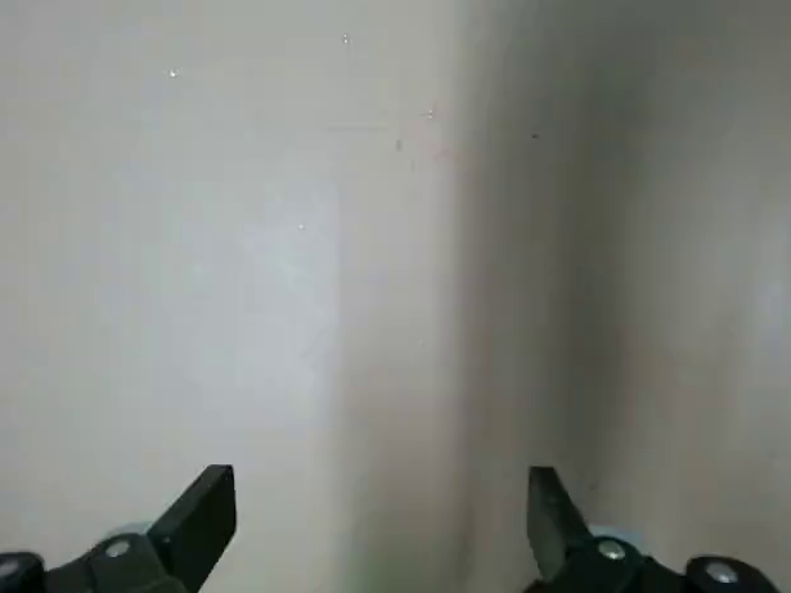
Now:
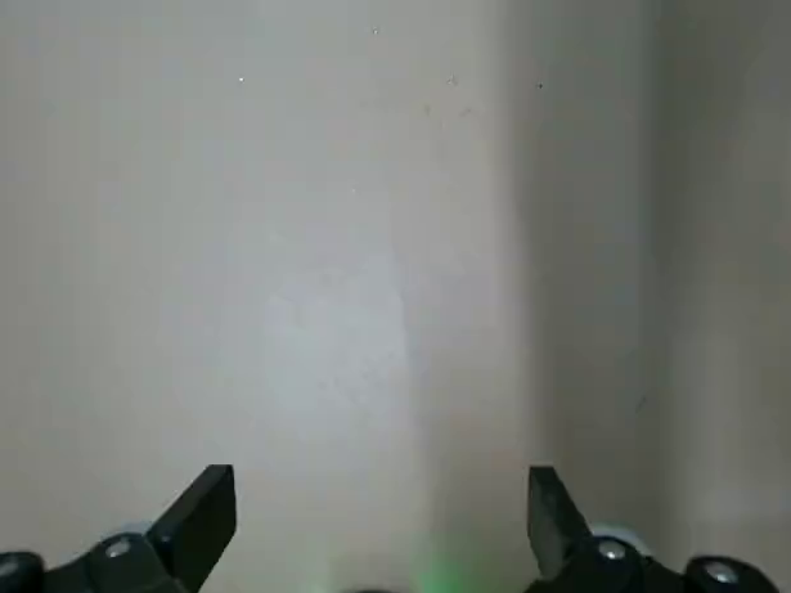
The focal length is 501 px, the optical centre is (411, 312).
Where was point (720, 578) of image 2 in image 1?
on the gripper
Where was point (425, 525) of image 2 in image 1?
[350, 586]
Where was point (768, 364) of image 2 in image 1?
[728, 461]
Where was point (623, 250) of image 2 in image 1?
[600, 329]
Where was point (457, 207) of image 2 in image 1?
[423, 261]
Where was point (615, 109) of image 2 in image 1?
[615, 175]
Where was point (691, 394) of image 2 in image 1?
[646, 482]
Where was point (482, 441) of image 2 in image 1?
[422, 509]
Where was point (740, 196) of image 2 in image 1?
[732, 288]
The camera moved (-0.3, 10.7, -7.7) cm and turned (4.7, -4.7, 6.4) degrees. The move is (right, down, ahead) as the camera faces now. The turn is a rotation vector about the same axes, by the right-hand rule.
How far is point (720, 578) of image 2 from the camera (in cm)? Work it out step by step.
Same point in image 1: it moves with the camera, so can't triangulate
Depth ≈ 8.7 cm
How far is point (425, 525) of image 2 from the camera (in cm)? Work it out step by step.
Same point in image 1: (350, 586)
Lens distortion: small
Without the rotation = (350, 586) rotated by (-4.7, 4.7, -6.4) degrees = (424, 644)
Shift in y = 644 - 525 = 119 px
Pixels from centre = 644 - 312 = 332 px
Depth = (focal length · move down - pixels from centre · move ahead) / shift = (501 · 10.7 - 332 · (-7.7)) / 119 = (5360.7 - (-2556.4)) / 119 = 7917.1 / 119 = 66.5 cm
